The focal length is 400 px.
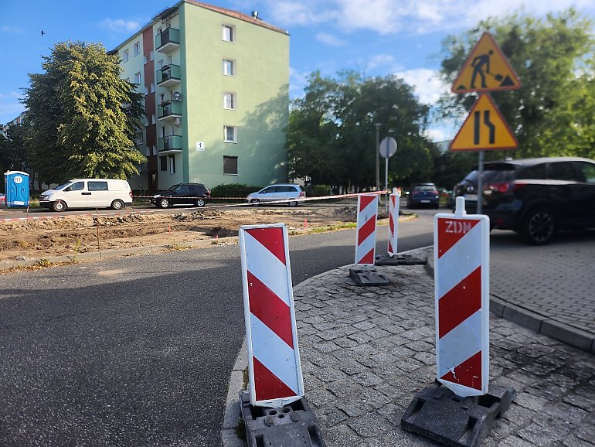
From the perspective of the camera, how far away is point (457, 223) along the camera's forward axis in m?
2.59

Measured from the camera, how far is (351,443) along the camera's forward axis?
2363 millimetres

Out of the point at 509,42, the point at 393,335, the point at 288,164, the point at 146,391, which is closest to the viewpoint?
the point at 146,391

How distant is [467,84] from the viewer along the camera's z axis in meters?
4.31

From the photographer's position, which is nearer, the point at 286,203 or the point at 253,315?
the point at 253,315

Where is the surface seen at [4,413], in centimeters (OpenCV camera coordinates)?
(-197, 127, 270)

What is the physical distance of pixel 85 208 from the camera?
24.4 metres

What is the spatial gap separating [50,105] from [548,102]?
1359 inches

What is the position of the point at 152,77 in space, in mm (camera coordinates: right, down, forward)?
(-13560, -13632, 37625)

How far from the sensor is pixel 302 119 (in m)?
41.0

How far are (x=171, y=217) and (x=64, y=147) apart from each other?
18.7 meters

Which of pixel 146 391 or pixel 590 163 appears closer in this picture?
pixel 146 391

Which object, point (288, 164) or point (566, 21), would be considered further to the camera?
point (288, 164)

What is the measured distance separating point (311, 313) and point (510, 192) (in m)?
5.93

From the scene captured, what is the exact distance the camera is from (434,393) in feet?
8.84

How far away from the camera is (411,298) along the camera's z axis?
5.32 m

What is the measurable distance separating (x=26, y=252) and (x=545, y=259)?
1095 cm

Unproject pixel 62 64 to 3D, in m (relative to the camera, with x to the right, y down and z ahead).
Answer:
(-18.23, -12.31, 31.16)

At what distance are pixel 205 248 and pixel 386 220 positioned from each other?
8.44m

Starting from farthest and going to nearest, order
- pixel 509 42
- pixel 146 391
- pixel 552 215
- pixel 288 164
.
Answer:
1. pixel 288 164
2. pixel 509 42
3. pixel 552 215
4. pixel 146 391

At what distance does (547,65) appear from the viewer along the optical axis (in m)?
17.5

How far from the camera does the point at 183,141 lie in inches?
1314

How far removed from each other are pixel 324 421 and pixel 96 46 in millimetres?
37005
